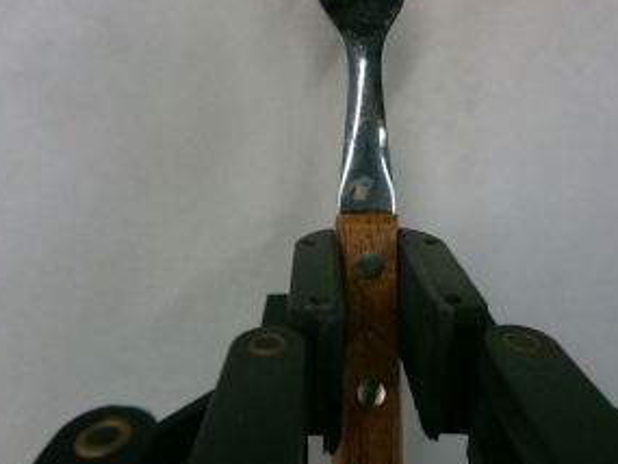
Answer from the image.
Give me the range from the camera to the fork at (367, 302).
3.4 inches.
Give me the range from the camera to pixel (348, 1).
3.7 inches.
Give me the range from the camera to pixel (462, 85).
5.1 inches.
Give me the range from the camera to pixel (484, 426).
2.6 inches.
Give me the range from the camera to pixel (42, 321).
5.0 inches.
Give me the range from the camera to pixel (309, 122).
5.1 inches.
